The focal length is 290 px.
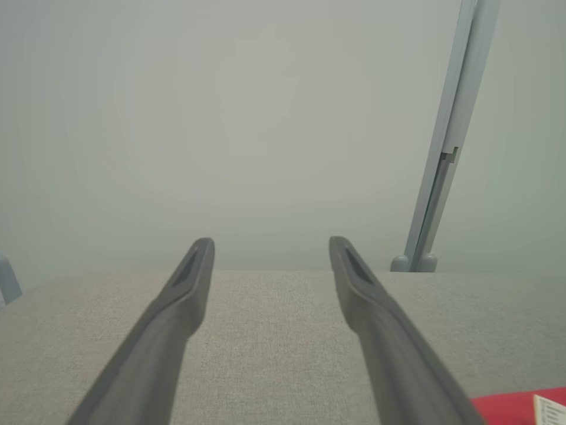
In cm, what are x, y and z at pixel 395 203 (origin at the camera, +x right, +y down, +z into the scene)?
(25.7, -1.9, 66.1)

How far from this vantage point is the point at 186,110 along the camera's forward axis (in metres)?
0.556

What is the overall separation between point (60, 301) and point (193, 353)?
0.198 meters

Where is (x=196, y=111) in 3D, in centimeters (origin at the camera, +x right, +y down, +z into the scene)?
(-16.5, -19.4, 55.7)

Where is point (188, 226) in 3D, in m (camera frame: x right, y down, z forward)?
(-0.208, 0.032, 0.636)

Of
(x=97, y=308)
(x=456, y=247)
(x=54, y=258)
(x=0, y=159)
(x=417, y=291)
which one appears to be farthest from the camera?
(x=456, y=247)

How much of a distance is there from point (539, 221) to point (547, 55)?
37.2cm

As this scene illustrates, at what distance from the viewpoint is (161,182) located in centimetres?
59.6

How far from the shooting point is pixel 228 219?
25.14 inches

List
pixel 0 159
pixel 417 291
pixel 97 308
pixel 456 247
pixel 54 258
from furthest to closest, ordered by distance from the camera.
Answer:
pixel 456 247 > pixel 54 258 > pixel 0 159 > pixel 417 291 > pixel 97 308

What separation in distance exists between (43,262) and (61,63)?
17.05 inches

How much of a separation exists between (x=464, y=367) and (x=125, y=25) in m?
0.681

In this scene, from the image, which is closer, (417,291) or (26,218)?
(417,291)

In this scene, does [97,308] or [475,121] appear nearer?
[97,308]

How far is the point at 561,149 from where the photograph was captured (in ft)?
2.088

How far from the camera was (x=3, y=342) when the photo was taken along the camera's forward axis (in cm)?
26.2

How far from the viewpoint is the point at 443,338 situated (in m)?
0.280

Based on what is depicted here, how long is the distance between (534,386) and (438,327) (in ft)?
0.285

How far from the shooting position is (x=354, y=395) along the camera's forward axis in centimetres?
21.9

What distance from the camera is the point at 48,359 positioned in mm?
242

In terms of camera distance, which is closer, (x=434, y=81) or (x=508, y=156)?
(x=434, y=81)

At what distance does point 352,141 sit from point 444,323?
40.2 cm

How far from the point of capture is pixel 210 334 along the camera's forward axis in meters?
0.275
